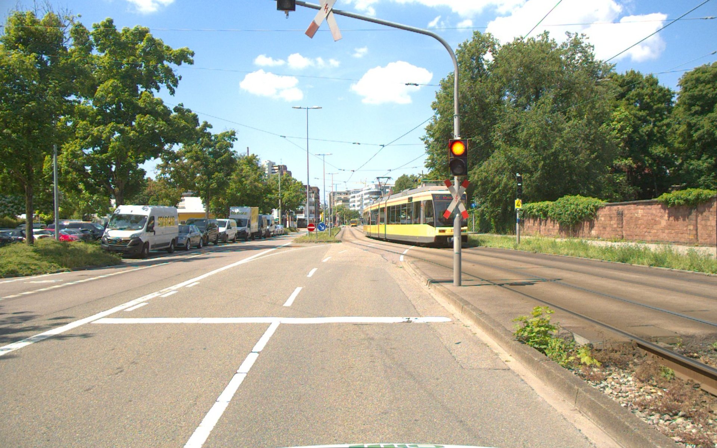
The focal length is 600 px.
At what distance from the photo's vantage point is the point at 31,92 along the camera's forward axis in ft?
78.3

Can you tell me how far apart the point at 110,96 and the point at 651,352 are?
3010cm

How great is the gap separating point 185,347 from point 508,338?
3.91 m

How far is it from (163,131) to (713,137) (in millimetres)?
73857

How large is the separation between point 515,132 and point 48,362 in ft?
167

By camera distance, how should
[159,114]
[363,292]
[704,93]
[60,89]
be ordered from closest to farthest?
[363,292]
[60,89]
[159,114]
[704,93]

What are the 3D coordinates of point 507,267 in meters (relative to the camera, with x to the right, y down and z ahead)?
(4.22, 1.33, 17.74)

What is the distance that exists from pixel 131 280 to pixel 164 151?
79.5 ft

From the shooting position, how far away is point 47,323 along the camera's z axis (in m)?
9.16

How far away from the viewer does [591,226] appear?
119 feet

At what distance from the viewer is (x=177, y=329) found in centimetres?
847

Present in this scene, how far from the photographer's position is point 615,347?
6703mm

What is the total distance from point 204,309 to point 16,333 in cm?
295

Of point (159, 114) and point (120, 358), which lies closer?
point (120, 358)

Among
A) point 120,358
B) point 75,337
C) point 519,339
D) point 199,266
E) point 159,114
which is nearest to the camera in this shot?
point 120,358

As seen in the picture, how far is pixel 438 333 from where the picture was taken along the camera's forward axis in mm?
8253

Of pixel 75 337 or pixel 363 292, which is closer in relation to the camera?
pixel 75 337

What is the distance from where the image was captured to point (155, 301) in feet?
38.0

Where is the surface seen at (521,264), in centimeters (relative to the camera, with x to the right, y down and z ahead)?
(490, 131, 1876)

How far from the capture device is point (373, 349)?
7195mm

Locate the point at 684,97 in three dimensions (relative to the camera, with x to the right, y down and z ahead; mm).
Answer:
(42154, -15383, 79329)

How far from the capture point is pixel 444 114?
5760 centimetres

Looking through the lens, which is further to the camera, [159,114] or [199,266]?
[159,114]
